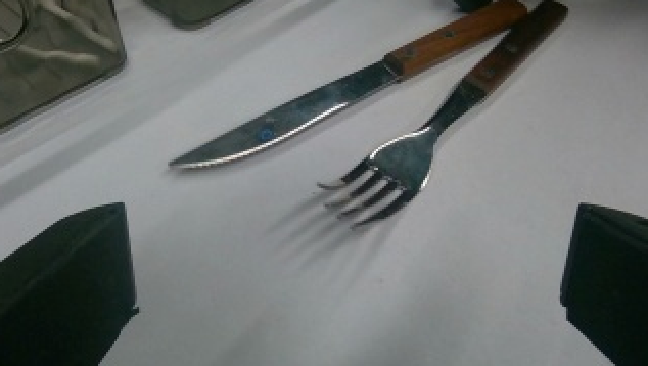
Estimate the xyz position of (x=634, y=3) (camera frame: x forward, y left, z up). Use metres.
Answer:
(0.284, -0.193, 0.112)

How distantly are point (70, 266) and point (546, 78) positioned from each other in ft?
0.747

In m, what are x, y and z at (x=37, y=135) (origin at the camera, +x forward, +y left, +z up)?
(0.163, 0.109, 0.018)

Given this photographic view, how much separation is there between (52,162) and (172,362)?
8.8 cm

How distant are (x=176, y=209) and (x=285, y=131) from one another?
0.054 meters

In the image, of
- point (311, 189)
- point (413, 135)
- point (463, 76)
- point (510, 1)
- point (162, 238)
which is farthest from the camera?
point (510, 1)

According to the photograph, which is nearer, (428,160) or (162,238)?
(162,238)

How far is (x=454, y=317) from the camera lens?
14.3cm

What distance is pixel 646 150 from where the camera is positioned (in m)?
0.203

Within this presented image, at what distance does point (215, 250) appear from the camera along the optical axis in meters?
0.145

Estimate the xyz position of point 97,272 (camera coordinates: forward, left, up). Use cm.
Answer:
(7.1, 3.7, -1.5)

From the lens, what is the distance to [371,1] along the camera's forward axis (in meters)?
0.246

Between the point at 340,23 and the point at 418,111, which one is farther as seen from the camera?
the point at 340,23

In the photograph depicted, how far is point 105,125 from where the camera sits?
17.1cm

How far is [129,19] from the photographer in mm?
211

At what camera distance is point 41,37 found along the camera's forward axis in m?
0.153

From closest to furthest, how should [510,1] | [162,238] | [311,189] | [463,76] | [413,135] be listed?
[162,238]
[311,189]
[413,135]
[463,76]
[510,1]

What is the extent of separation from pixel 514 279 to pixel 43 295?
142 mm

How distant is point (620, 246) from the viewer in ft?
0.249

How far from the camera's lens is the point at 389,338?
0.136m

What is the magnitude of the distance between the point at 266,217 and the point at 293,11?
0.127 meters

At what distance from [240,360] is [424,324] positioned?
5.8cm

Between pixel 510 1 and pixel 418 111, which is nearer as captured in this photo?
pixel 418 111
